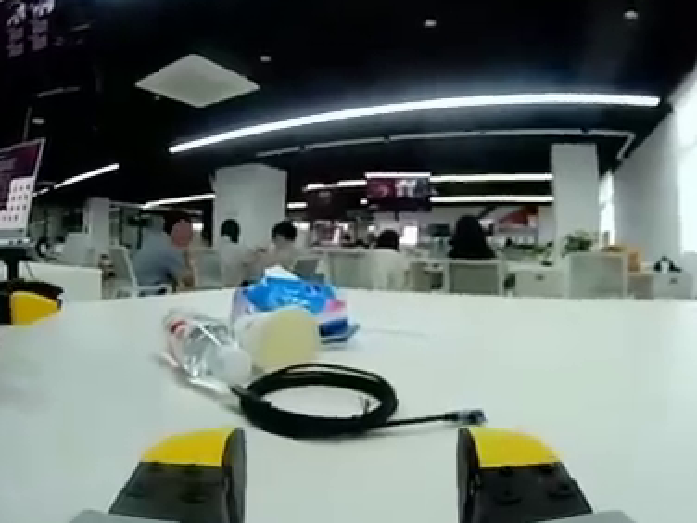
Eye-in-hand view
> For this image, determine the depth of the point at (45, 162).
4.41 m
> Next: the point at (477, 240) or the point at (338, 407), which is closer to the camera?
The point at (338, 407)
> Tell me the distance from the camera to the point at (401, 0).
2.47 m
